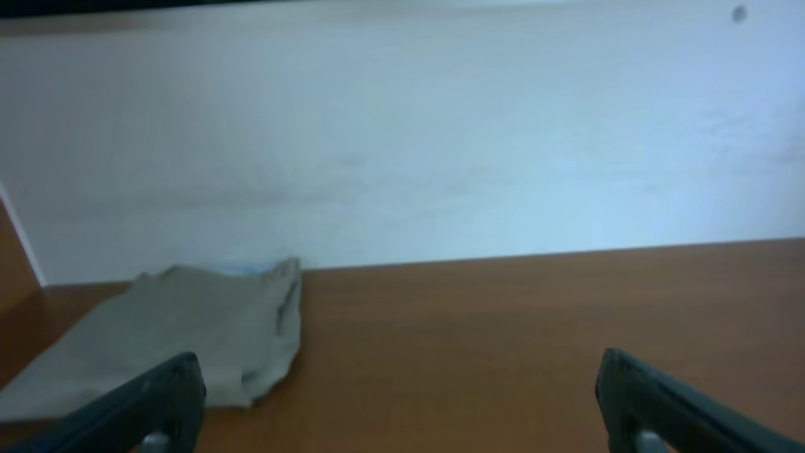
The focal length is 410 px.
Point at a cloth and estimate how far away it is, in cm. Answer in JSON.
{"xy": [210, 313], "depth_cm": 48.0}
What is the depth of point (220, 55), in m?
0.545
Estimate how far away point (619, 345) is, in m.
0.441
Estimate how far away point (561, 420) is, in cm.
35.4
